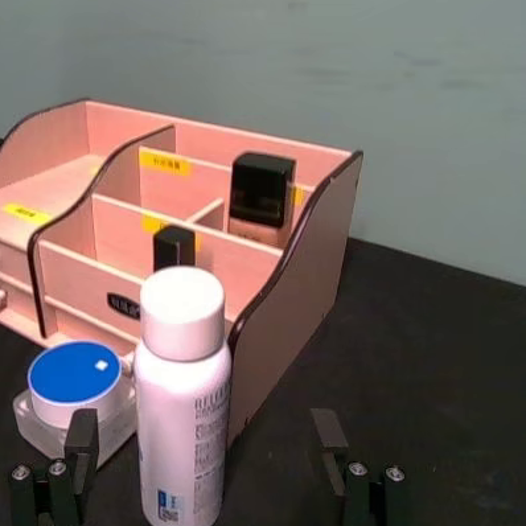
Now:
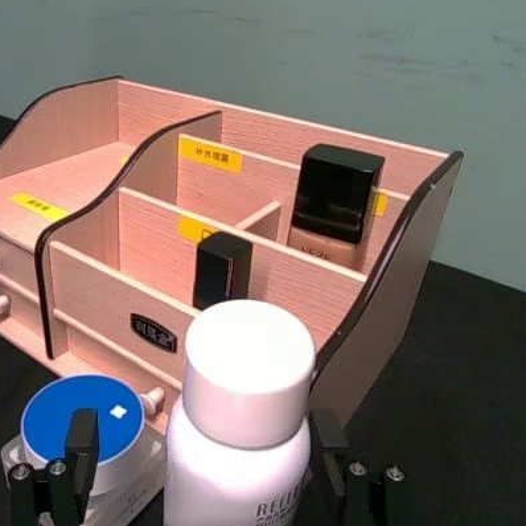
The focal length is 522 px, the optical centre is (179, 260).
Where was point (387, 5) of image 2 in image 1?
[310, 28]
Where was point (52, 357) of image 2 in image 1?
[45, 337]
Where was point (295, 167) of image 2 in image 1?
[230, 170]
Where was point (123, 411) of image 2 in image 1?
[105, 364]
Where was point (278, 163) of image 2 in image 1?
[218, 167]
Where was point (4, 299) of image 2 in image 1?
[2, 292]
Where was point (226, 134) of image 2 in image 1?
[179, 144]
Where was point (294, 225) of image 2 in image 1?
[231, 216]
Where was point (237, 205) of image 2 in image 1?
[188, 203]
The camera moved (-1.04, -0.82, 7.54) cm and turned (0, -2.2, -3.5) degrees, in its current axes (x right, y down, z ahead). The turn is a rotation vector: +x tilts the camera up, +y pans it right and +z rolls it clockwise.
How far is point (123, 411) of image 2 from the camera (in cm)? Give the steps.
Same point in image 1: (105, 364)
Lens distortion: small
With the camera's turn undone = (105, 364) rotated by (0, 2.2, 3.5) degrees = (119, 359)
Disparity in y = 359 − 411 = -52 px
Pixels from centre = 359 − 260 = 99 px
Depth = (focal length × move down − pixels from centre × move ahead) / disparity = (522 × (-0.82) − 99 × 7.54) / (-52) = (-428.04 − 746.46) / (-52) = -1174.5 / (-52) = 22.6 cm
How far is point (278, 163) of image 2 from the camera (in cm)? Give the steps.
Same point in image 1: (218, 167)
Lens distortion: small
With the camera's turn undone = (218, 167) rotated by (0, 2.2, 3.5) degrees = (244, 170)
Disparity in x = 244 − 278 = -34 px
Pixels from centre = 244 − 179 = 65 px
Depth = (focal length × move right − pixels from centre × move ahead) / disparity = (522 × (-1.04) − 65 × 7.54) / (-34) = (-542.88 − 490.1) / (-34) = -1032.98 / (-34) = 30.4 cm
